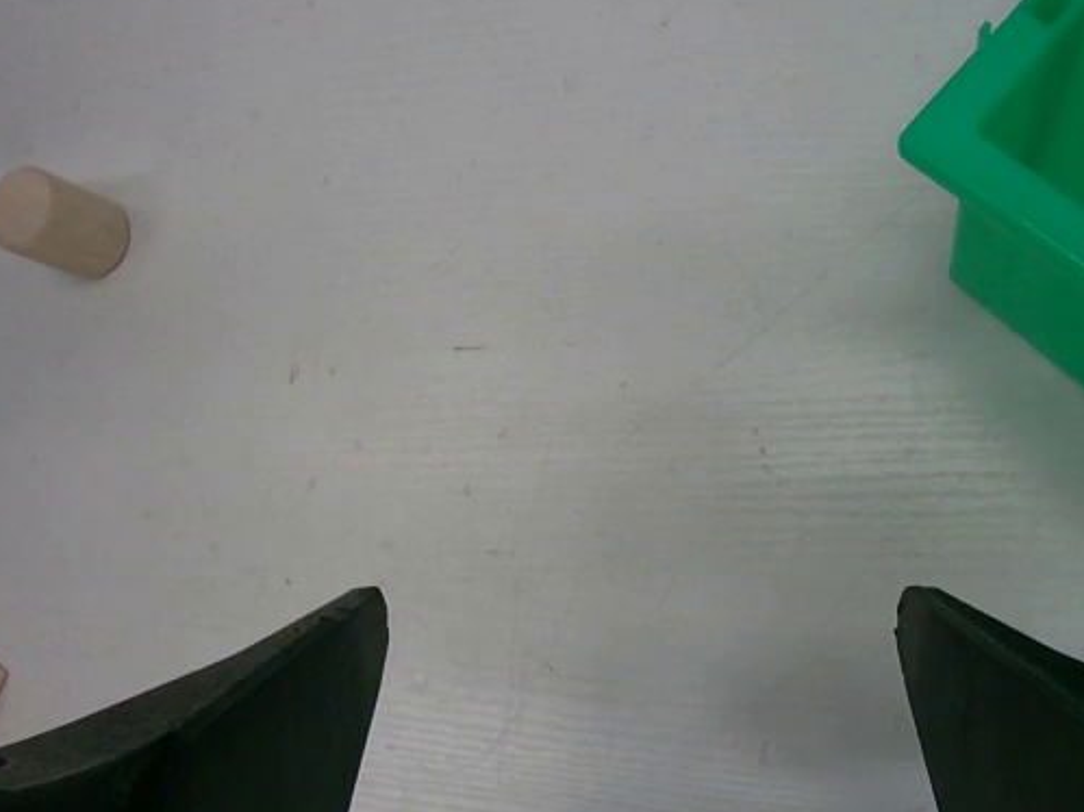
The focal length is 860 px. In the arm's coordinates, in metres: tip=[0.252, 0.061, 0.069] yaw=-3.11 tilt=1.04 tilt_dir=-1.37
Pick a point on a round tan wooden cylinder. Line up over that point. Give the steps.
Round tan wooden cylinder: pixel (44, 220)
Where the gripper would land: (733, 593)
Error right in the picture ≈ -0.215 m
Error up in the picture ≈ 0.119 m
Picture right, in the arm's axes = (cos(yaw), sin(yaw)) = (cos(-3.11), sin(-3.11)) = (-1.000, -0.032)
Picture up, in the arm's axes = (-sin(yaw), cos(yaw)) = (0.032, -1.000)
Move = error right × picture right + error up × picture up = -0.215 × (-1.000, -0.032) + 0.119 × (0.032, -1.000) = (0.219, -0.112) m
New position = tip + move = (0.252, 0.061) + (0.219, -0.112) = (0.471, -0.051) m
Length of the move = √(0.219² + (-0.112)²) = 0.246 m
Lined up already (within 0.02 m)? 0.246 ≥ 0.02, so no
